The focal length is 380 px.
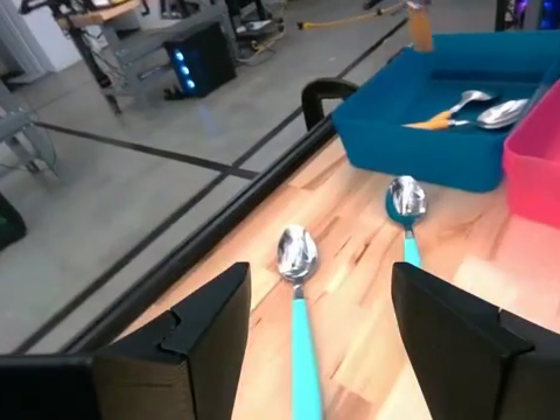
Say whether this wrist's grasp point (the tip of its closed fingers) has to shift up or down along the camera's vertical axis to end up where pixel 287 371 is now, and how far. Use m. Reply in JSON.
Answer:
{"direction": "down", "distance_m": 0.098}

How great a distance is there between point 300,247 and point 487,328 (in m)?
0.282

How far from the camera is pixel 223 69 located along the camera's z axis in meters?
3.314

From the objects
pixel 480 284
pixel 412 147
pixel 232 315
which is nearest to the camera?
pixel 232 315

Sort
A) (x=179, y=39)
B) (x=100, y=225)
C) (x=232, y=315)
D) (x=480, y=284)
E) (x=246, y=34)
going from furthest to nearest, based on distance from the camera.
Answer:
(x=246, y=34) > (x=179, y=39) > (x=100, y=225) > (x=480, y=284) > (x=232, y=315)

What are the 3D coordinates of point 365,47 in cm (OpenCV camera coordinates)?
(72.2, -137.1, 317.1)

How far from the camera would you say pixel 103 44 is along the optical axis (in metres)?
3.329

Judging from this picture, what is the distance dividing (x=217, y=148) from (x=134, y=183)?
1.876 feet

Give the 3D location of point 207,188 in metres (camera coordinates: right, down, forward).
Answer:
(-0.408, -0.120, 2.126)

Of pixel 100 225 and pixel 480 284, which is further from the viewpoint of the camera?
pixel 100 225

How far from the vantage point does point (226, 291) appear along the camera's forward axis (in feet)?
0.277

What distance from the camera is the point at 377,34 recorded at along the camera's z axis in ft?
10.875

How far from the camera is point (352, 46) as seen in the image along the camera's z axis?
128.90 inches

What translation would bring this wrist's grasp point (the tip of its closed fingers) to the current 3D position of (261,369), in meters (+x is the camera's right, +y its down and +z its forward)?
(-0.025, 0.099, 0.171)

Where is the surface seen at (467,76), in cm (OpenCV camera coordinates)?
(26.5, -18.9, 52.9)

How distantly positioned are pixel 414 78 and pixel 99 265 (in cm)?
176.4

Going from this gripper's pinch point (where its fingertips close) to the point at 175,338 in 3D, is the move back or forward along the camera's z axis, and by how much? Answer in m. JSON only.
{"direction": "back", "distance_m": 0.046}

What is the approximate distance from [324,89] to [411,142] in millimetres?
233

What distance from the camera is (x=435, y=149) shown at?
0.358m

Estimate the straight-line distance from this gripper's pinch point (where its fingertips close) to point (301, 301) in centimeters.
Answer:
20.4

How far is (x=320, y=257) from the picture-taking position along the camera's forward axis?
353 mm

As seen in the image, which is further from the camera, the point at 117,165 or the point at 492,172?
the point at 117,165

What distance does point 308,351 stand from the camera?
0.269m

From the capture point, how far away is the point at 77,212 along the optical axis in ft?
7.626

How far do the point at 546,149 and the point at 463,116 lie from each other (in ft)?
0.385

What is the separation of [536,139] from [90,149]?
327.9 cm

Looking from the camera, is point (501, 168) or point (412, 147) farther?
point (412, 147)
